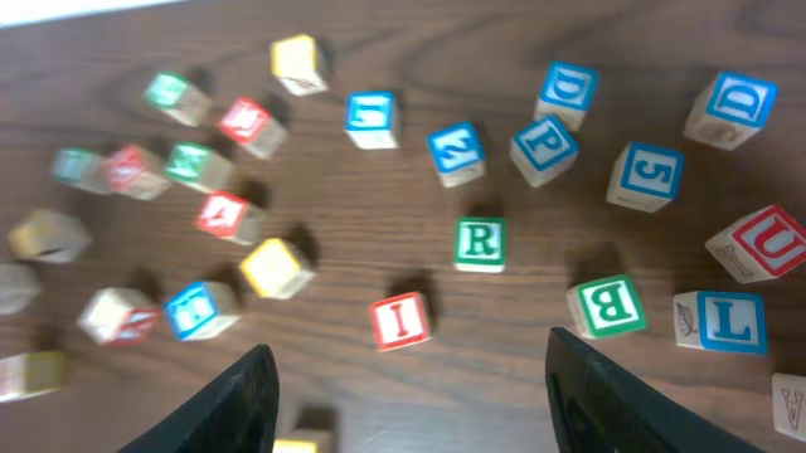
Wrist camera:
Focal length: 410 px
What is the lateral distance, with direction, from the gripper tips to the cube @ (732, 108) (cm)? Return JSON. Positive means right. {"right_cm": 19.4}
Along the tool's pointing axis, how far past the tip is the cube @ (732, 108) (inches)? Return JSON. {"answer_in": 6.8}
